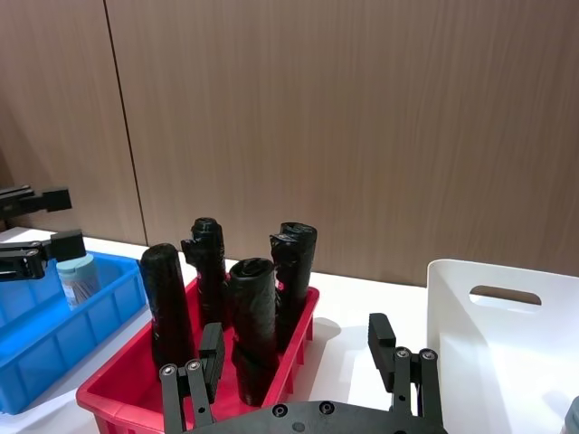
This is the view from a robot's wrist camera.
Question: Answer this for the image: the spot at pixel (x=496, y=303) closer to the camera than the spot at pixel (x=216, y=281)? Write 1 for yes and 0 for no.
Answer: 0

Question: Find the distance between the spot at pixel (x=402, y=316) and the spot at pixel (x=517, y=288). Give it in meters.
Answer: Around 0.162 metres.

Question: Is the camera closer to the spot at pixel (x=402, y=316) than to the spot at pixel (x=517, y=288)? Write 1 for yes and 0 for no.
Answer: 0

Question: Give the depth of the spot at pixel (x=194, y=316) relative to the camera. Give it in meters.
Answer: Around 0.486 metres.

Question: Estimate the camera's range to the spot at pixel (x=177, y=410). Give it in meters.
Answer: Around 0.118 metres.

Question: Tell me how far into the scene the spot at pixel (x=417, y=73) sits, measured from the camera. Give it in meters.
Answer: Around 0.496 metres.

